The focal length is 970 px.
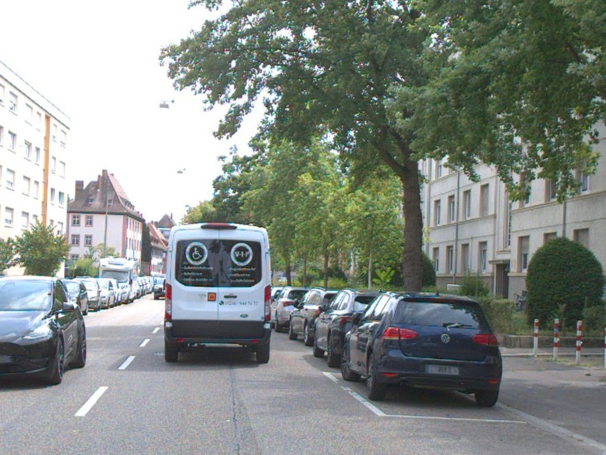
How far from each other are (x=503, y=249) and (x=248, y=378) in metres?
38.0

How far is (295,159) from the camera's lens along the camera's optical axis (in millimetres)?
57412

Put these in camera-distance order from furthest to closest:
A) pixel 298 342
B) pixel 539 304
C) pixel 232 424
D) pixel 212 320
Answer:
pixel 539 304
pixel 298 342
pixel 212 320
pixel 232 424

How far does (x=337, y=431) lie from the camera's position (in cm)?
1015

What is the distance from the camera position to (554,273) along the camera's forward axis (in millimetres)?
28082

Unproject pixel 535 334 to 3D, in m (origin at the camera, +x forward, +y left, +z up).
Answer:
(24.45, -5.73, -2.53)

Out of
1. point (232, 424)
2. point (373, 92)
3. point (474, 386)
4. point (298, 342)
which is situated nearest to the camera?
point (232, 424)

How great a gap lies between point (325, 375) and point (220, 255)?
9.13 ft

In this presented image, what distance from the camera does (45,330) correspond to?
14435 millimetres

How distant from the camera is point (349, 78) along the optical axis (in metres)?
30.9

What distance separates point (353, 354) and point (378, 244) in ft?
91.3

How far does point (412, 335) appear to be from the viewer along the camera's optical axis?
12.9m

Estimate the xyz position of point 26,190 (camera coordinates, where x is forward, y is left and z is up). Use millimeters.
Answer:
(78452, 22683, 2972)

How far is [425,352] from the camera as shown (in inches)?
505

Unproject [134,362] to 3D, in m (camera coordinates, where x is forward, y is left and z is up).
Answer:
(18.06, 3.17, -2.43)

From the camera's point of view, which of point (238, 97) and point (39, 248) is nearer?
point (238, 97)

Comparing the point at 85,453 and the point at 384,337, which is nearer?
the point at 85,453

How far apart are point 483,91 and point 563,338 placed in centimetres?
1083

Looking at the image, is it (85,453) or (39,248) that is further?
(39,248)

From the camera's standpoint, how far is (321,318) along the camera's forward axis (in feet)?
68.4

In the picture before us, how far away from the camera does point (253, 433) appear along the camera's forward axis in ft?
32.3

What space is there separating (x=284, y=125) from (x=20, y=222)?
4797 cm

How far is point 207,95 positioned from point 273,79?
3950 millimetres
